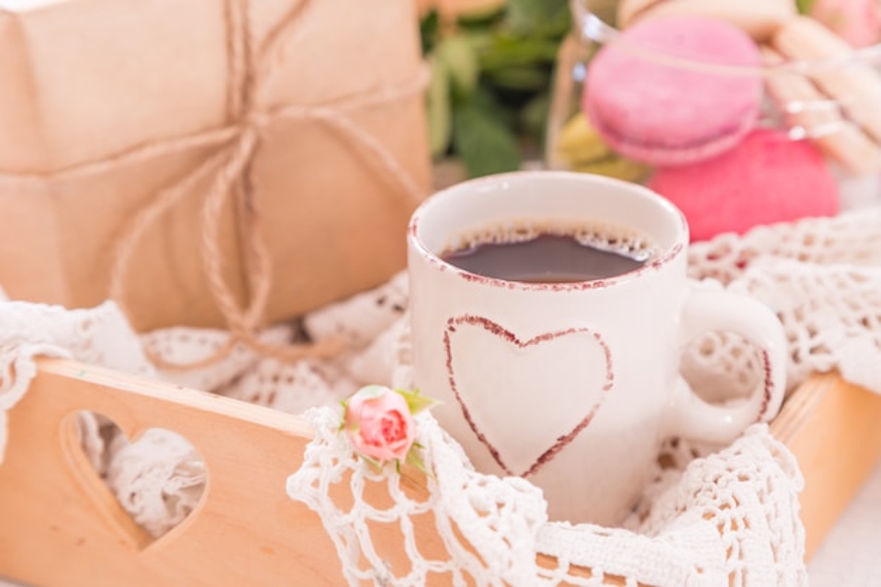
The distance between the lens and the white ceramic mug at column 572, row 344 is 44.9 cm.
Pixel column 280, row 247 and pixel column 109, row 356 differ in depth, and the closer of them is pixel column 109, row 356.
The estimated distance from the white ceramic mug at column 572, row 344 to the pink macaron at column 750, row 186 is 13.8 cm.
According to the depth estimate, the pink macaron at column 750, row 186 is 56.2 cm from the camera.
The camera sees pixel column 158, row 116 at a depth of 54.9 cm.
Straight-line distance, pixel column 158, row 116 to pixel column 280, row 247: 7.0 cm.
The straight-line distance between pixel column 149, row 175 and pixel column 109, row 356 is 6.7 cm.
